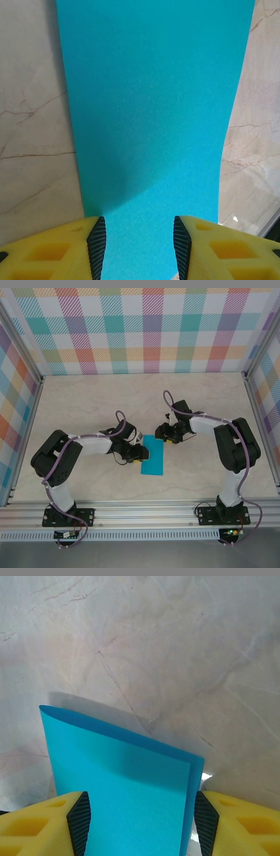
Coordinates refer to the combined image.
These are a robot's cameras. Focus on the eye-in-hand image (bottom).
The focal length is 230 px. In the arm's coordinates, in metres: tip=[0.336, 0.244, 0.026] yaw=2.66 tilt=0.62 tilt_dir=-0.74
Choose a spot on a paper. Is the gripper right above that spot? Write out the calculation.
Paper: pixel (123, 775)
Spot straight below the gripper: (156, 789)
Offset right in the image ≈ -0.017 m
Offset up in the image ≈ 0.001 m
Image right, in the arm's axes = (cos(yaw), sin(yaw)) = (cos(2.66), sin(2.66)) = (-0.886, 0.463)
Image up, in the arm's axes = (-sin(yaw), cos(yaw)) = (-0.463, -0.886)
Move = offset right × image right + offset up × image up = -0.017 × (-0.886, 0.463) + 0.001 × (-0.463, -0.886) = (0.015, -0.009) m
Target = tip + move = (0.336, 0.244) + (0.015, -0.009) = (0.351, 0.235) m
Distance to move = √(0.015² + (-0.009)²) = 0.017 m
Lined up (within 0.02 m)? 0.017 < 0.02, so yes
